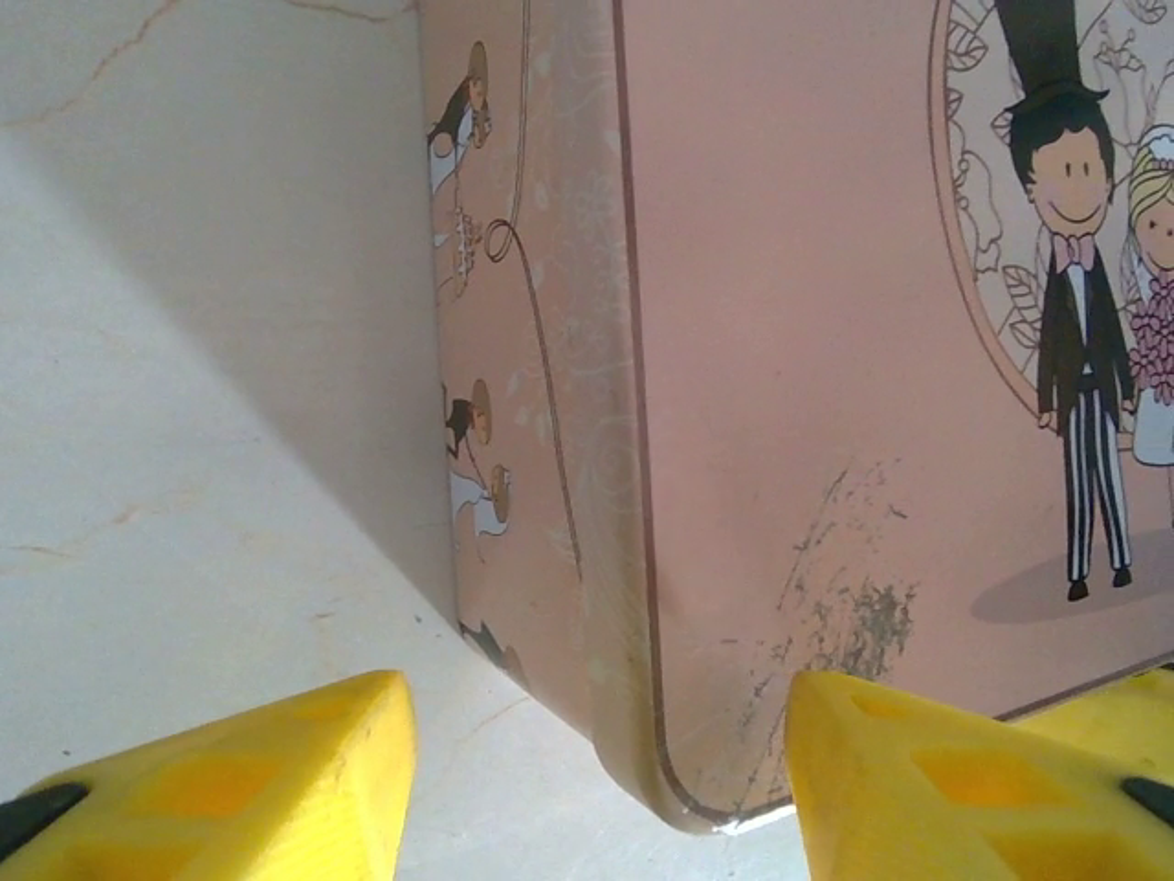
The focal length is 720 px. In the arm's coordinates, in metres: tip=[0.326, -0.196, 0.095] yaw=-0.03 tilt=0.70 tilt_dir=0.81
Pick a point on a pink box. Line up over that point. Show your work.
Pink box: at (808, 368)
Where the gripper would land: (431, 615)
Offset right in the image ≈ 0.035 m
Offset up in the image ≈ 0.046 m
Image right, in the arm's axes = (cos(yaw), sin(yaw)) = (cos(-0.03), sin(-0.03)) = (1.000, -0.030)
Image up, in the arm's axes = (-sin(yaw), cos(yaw)) = (0.030, 1.000)
Move = offset right · image right + offset up · image up = 0.035 · (1.000, -0.030) + 0.046 · (0.030, 1.000) = (0.036, 0.045) m
New position = tip + move = (0.326, -0.196) + (0.036, 0.045) = (0.362, -0.151) m
Length of the move = √(0.036² + 0.045²) = 0.058 m
Lined up already (within 0.02 m)? 0.058 ≥ 0.02, so no
